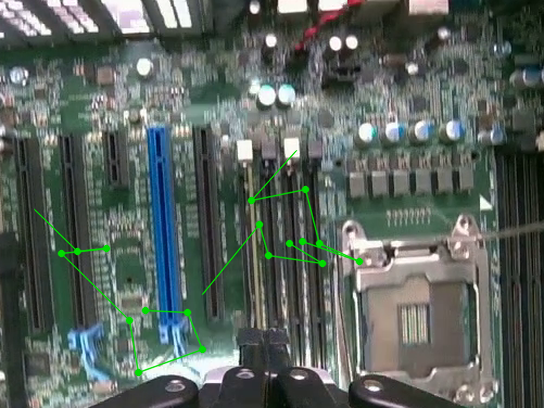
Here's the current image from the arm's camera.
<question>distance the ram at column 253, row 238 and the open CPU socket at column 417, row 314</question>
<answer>The estimated distance from the open CPU socket at column 417, row 314 to the ram at column 253, row 238 is 87 millimetres.</answer>
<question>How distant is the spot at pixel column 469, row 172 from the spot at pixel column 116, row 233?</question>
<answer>The spot at pixel column 116, row 233 and the spot at pixel column 469, row 172 are 168 millimetres apart.</answer>
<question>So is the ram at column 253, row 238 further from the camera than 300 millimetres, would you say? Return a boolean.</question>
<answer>False</answer>
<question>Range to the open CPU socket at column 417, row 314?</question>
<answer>From the look of it, the open CPU socket at column 417, row 314 is 209 millimetres from the camera.</answer>
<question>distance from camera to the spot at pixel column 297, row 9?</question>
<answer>The spot at pixel column 297, row 9 lies at roughly 189 millimetres from the camera.</answer>
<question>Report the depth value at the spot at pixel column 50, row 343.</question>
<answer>The spot at pixel column 50, row 343 appears at a camera distance of 195 millimetres.</answer>
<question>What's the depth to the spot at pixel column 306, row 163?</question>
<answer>The image puts the spot at pixel column 306, row 163 at a depth of 199 millimetres.</answer>
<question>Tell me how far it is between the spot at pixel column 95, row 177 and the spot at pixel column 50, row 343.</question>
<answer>The distance from the spot at pixel column 95, row 177 to the spot at pixel column 50, row 343 is 82 millimetres.</answer>
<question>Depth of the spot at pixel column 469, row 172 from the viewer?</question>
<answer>The image puts the spot at pixel column 469, row 172 at a depth of 206 millimetres.</answer>
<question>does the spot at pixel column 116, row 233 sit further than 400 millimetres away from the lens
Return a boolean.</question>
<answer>False</answer>
